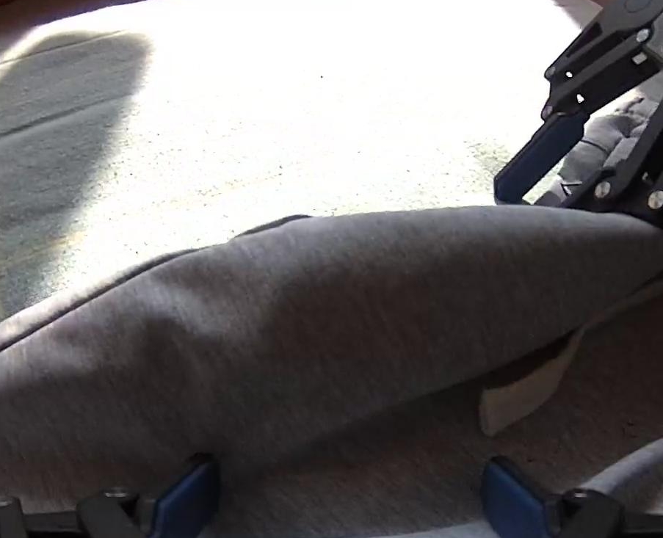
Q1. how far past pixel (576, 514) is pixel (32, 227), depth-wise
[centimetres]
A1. 12.7 cm.

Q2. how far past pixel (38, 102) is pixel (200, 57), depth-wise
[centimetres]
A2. 4.3 cm.

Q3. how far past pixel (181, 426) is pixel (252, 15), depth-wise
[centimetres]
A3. 23.7 cm.

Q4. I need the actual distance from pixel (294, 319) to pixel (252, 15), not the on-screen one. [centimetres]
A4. The distance is about 31.2 cm.

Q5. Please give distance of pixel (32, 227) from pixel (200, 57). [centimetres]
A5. Somewhere around 16.6 cm.

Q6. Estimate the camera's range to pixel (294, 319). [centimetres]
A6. That's 14.4 cm.

